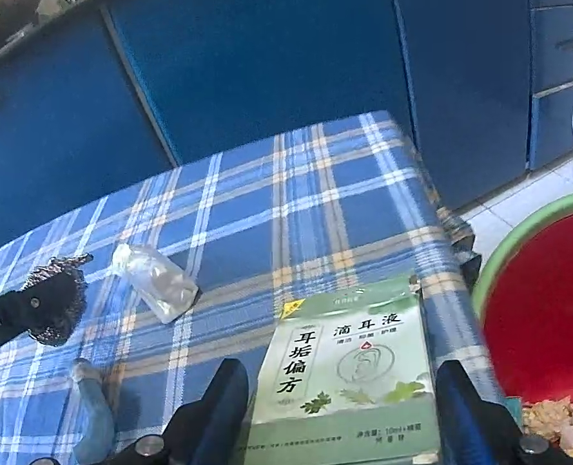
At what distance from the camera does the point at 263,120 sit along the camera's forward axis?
2.171 feet

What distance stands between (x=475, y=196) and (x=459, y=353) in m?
0.913

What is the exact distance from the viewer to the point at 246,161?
36.5 centimetres

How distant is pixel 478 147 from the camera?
34.06 inches

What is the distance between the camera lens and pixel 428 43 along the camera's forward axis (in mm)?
673

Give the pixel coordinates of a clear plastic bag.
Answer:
[158,281]

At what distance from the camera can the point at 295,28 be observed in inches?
23.15

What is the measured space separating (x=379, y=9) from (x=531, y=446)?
711mm

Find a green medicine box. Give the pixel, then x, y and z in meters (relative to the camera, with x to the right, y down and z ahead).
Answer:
(348, 387), at (0.017, 0.043, 0.104)

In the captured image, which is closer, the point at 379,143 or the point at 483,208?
the point at 379,143

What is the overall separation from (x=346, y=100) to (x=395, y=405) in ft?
2.197

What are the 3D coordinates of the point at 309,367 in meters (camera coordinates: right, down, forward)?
(0.006, 0.041, 0.116)

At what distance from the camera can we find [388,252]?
0.221 m

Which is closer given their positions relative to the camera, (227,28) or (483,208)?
(227,28)

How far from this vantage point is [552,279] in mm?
251

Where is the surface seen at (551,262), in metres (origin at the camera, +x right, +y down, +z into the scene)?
(0.192, 0.019, 0.242)

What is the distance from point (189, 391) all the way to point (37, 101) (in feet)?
1.785

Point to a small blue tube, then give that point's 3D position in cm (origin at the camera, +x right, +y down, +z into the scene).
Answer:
(93, 409), at (-11.2, 9.5, 18.7)

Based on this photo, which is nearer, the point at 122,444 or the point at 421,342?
the point at 421,342

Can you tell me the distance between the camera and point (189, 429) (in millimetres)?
81
